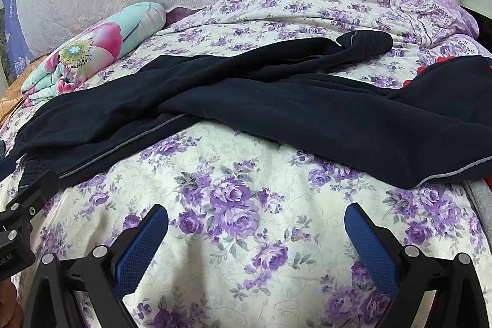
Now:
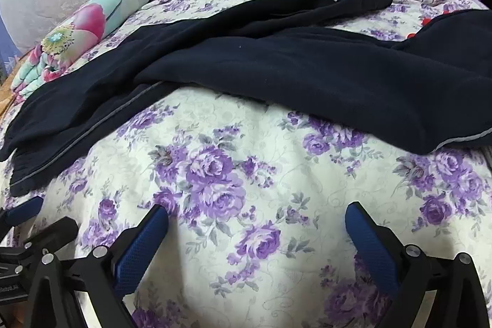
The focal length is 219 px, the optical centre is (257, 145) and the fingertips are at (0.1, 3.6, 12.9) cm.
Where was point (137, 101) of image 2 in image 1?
[161, 129]
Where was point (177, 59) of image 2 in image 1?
[202, 97]
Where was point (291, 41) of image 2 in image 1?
[301, 88]
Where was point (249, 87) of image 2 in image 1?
[265, 128]
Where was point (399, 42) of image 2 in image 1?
[396, 90]
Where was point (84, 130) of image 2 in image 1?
[108, 148]
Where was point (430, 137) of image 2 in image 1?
[415, 174]
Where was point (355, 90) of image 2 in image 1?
[354, 136]
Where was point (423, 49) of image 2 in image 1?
[416, 96]
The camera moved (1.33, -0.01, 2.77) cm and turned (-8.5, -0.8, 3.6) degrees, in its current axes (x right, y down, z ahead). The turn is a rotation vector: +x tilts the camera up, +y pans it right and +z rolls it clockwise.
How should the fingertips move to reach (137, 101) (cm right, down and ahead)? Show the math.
Same point in image 1: (161, 129)
Lens distortion: too large to triangulate
Depth: about 17.2 cm
Right of the camera: about -10.7 cm
Down from the camera: about -3.9 cm
Offset = (right, down, depth) - fingertips = (-10.7, -3.9, 17.2) - (0.1, 3.6, 12.9) = (-10.8, -7.5, 4.3) cm
Between the fingers? no
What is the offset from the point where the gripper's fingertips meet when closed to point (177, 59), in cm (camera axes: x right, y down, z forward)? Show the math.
Same point in image 1: (202, 97)
Lens distortion: too large to triangulate
Depth: about 17.4 cm
Right of the camera: about -7.0 cm
Down from the camera: about -7.6 cm
Offset = (right, down, depth) - fingertips = (-7.0, -7.6, 17.4) - (0.1, 3.6, 12.9) = (-7.1, -11.2, 4.5) cm
Between the fingers? no
